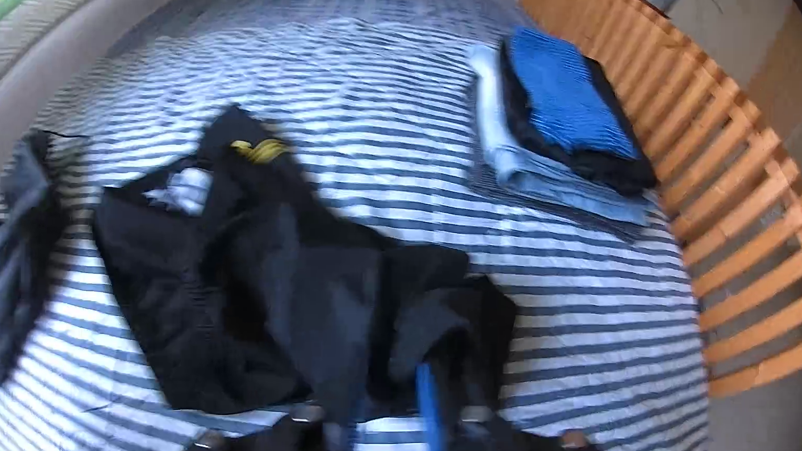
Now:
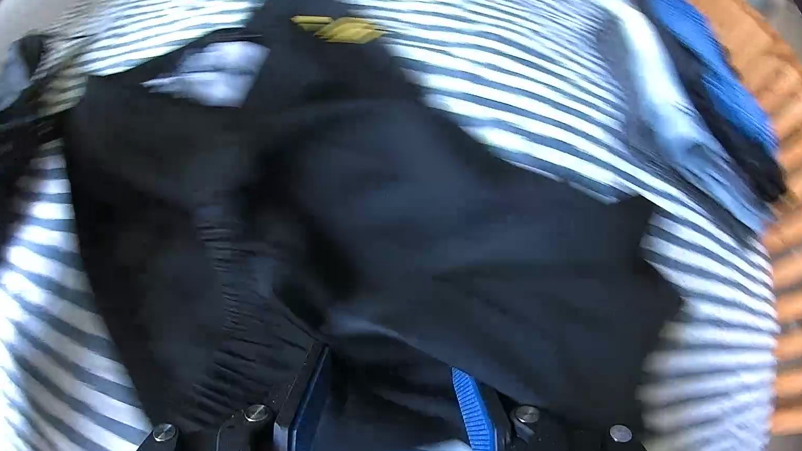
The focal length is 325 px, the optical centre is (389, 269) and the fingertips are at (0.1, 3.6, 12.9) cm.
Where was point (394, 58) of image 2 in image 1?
[295, 168]
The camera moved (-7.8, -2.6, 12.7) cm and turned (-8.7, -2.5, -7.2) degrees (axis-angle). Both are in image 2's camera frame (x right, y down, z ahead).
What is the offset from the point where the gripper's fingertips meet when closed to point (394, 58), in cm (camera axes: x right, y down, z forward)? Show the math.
In image 1: (295, 168)
Lens distortion: too large to triangulate
Depth by eye ≈ 20.0 cm
Right of the camera ≈ 0.3 cm
Down from the camera ≈ -15.3 cm
From the fingertips = (right, down, depth) - fingertips = (0.3, -15.3, 20.0) - (0.1, 3.6, 12.9) = (0.2, -18.9, 7.1) cm
Between the fingers? no
